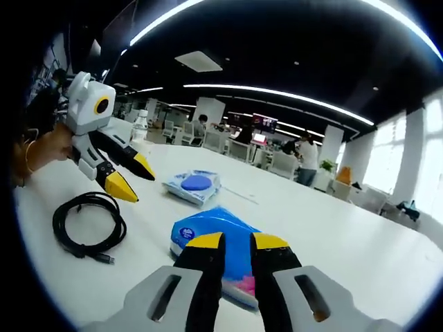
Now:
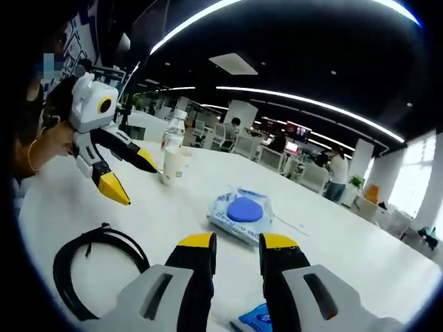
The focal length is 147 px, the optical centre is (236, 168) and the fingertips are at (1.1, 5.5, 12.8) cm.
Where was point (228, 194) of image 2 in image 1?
[185, 174]
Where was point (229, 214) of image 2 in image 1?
[182, 185]
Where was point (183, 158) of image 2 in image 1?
[146, 146]
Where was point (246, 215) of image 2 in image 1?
[196, 185]
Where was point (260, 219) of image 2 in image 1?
[208, 188]
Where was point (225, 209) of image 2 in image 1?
[179, 183]
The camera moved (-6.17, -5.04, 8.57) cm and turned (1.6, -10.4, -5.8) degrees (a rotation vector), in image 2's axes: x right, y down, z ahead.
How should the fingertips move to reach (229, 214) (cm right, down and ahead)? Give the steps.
Same point in image 1: (182, 185)
Lens distortion: small
With the camera's turn undone = (182, 185) rotated by (-1.6, 10.4, 5.8) degrees = (209, 184)
Disparity in y = 184 - 214 = -30 px
Pixels from centre = 184 - 168 = 16 px
Depth = (focal length * move down - pixels from centre * move ahead) / disparity = (147 * (-5.04) - 16 * 8.57) / (-30) = (-740.88 - 137.12) / (-30) = -878 / (-30) = 29.3 cm
Right of the camera: about -1.5 cm
Down from the camera: about 9.6 cm
Offset = (right, down, depth) - fingertips = (-1.5, 9.6, 29.3) - (1.1, 5.5, 12.8) = (-2.6, 4.1, 16.5) cm
Would closing now pinch that exact spot? no
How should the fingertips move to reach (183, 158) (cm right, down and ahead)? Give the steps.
Same point in image 1: (146, 146)
Lens distortion: too large to triangulate
Depth: about 31.3 cm
Right of the camera: about -11.8 cm
Down from the camera: about -2.1 cm
Offset = (right, down, depth) - fingertips = (-11.8, -2.1, 31.3) - (1.1, 5.5, 12.8) = (-12.9, -7.6, 18.5) cm
Would closing now pinch that exact spot? no
